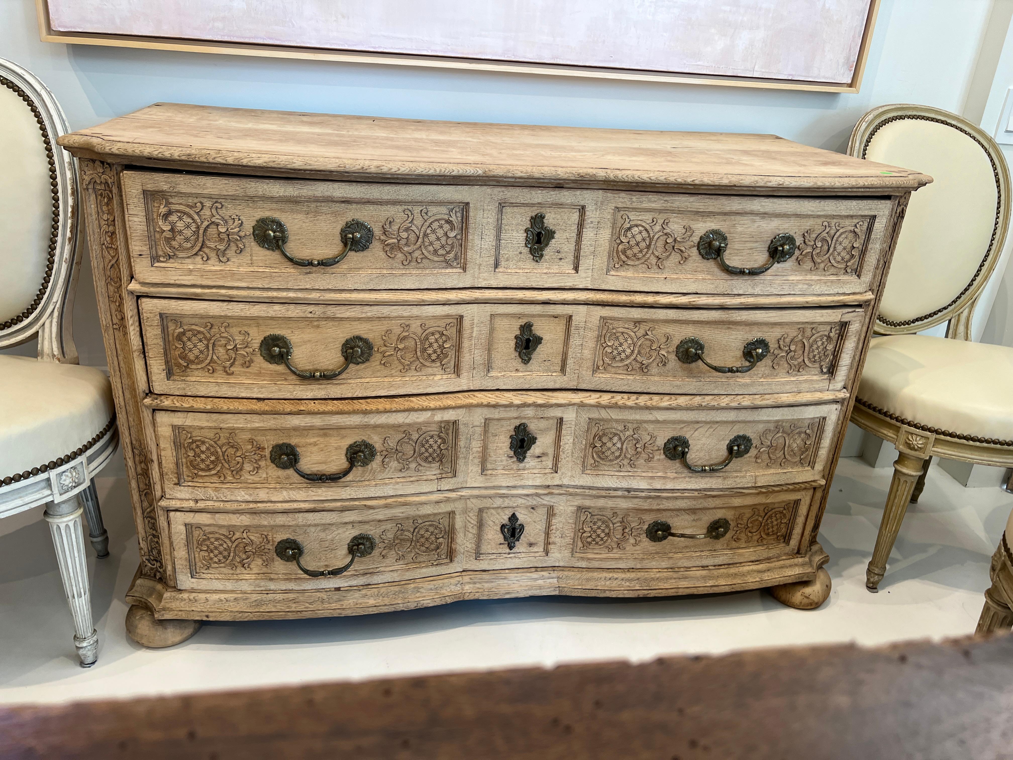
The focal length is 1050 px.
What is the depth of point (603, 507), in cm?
187.7
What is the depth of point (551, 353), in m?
1.74
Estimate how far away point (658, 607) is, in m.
2.04
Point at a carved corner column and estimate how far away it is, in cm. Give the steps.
Pixel: (121, 350)
Endpoints: (94, 161), (155, 578)
Span in pixels = √((155 - 94)² + (578 - 161)²) = 421 px
Physical span ≈ 65.2 cm
Depth = focal length · physical span / span in pixels = 1050 · 65.2 / 421 = 162.6 cm
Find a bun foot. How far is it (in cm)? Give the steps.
Pixel: (157, 628)
Endpoints: (127, 623), (196, 632)
Span in pixels = √((196 - 127)² + (632 - 623)²) = 70 px
Physical span ≈ 12.1 cm
Depth = focal length · physical span / span in pixels = 1050 · 12.1 / 70 = 181.5 cm
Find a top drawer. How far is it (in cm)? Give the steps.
Pixel: (494, 238)
Endpoints: (130, 226), (877, 250)
Span in pixels = √((877 - 130)² + (250 - 226)²) = 747 px
Physical span ≈ 116.4 cm
Depth = focal length · physical span / span in pixels = 1050 · 116.4 / 747 = 163.6 cm
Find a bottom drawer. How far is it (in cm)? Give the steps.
Pixel: (483, 539)
Endpoints: (174, 554), (807, 519)
Span in pixels = √((807 - 174)² + (554 - 519)²) = 634 px
Physical span ≈ 112.0 cm
Depth = focal length · physical span / span in pixels = 1050 · 112.0 / 634 = 185.5 cm
